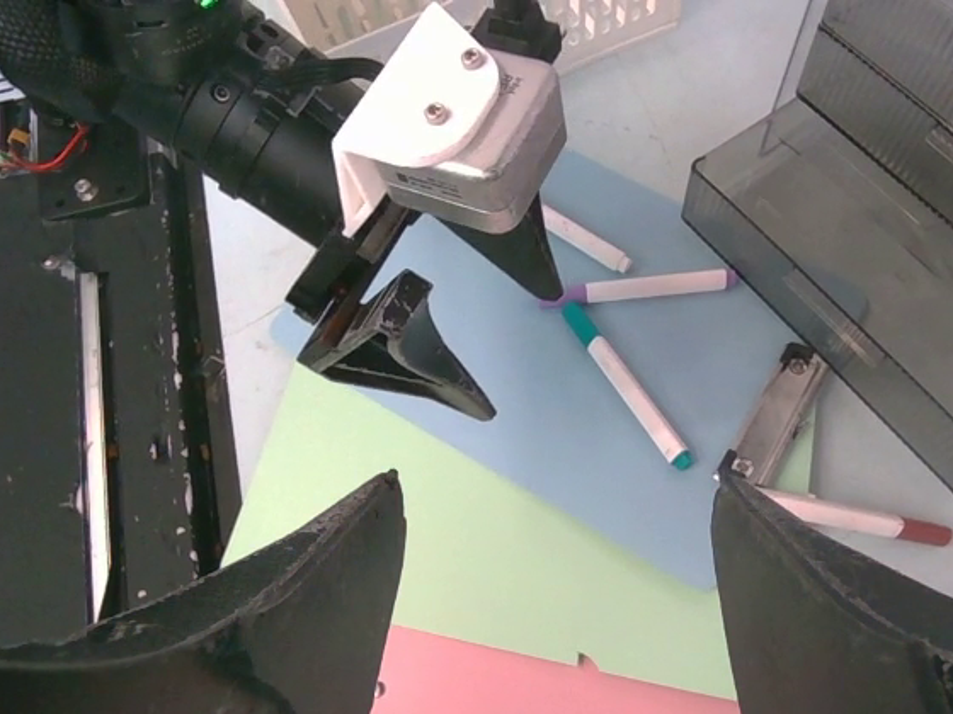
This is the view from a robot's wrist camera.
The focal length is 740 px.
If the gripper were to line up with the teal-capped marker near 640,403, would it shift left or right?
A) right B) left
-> A)
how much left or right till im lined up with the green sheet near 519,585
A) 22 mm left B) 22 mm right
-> A)
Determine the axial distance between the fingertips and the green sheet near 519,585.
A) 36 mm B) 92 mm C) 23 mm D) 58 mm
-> B)
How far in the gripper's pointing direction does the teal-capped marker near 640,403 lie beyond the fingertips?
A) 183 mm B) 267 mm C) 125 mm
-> A)
